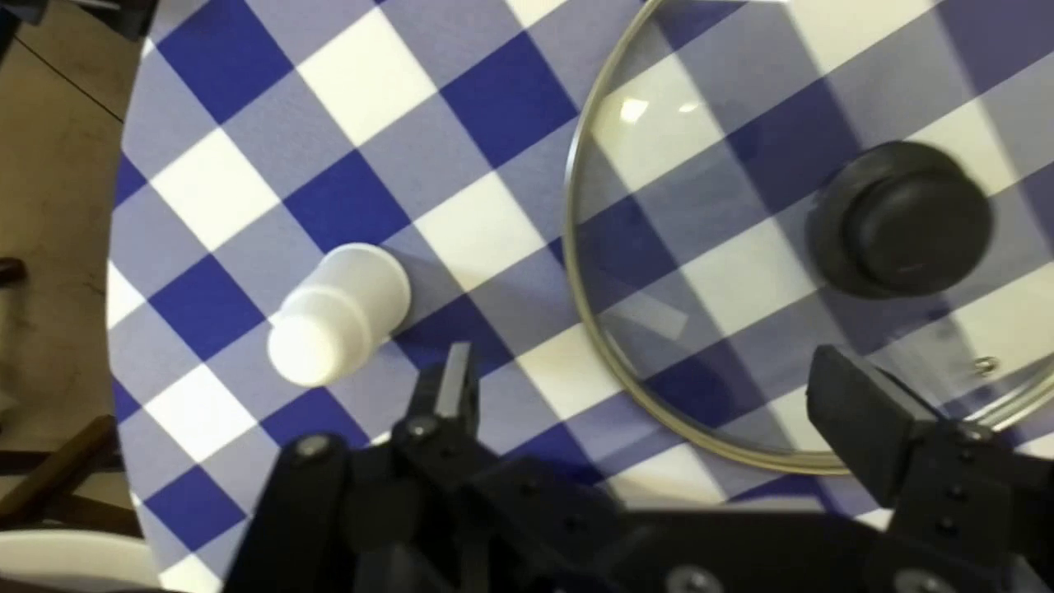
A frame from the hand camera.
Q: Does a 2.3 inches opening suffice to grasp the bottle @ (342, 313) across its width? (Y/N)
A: Y
